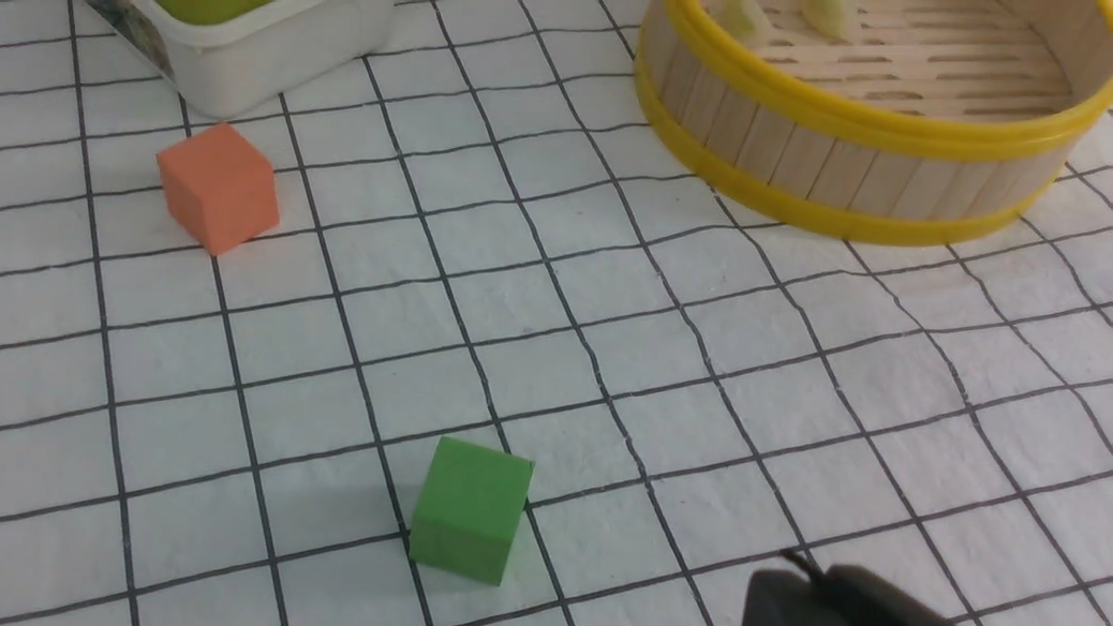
Were the green cube located at column 472, row 500 swapped with the orange cube located at column 214, row 167, would the green cube located at column 472, row 500 move toward the left side of the frame?
yes
If the screen darkens row by row starting at the bottom, which of the orange cube located at column 214, row 167 or the green cube located at column 472, row 500 goes dark first?
the green cube
Which is nearer to bumping into the bottom border of the picture: the orange cube located at column 214, row 167 or the green cube located at column 472, row 500?
the green cube
If this photo were mirrored horizontally, which would appear on the right, the orange cube located at column 214, row 167 or the green cube located at column 472, row 500?
the orange cube
